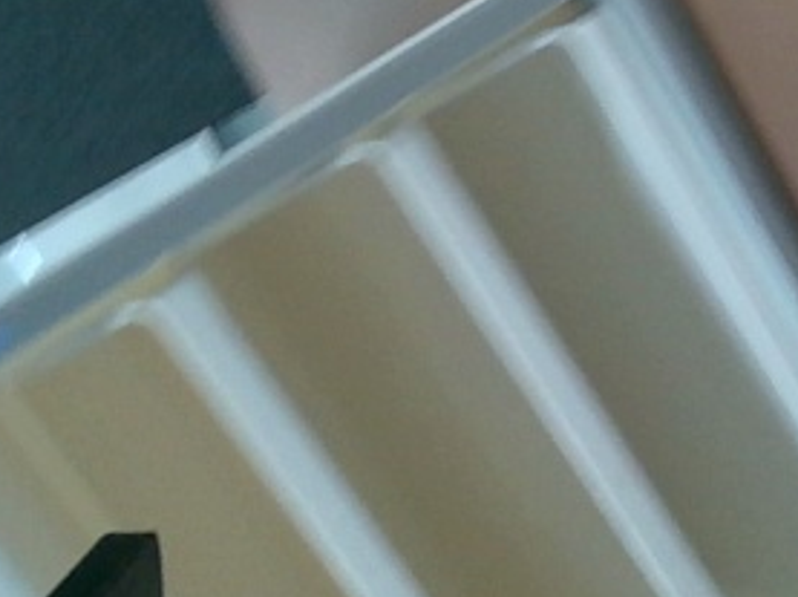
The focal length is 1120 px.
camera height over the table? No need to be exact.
0.18 m
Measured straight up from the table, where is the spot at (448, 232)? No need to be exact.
0.09 m
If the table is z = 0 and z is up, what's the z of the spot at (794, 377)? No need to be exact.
0.02 m
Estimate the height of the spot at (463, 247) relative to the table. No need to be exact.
0.09 m
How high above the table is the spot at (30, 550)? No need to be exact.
0.21 m
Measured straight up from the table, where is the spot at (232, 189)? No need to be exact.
0.14 m
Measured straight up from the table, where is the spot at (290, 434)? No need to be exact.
0.15 m
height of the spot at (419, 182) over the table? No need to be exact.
0.09 m
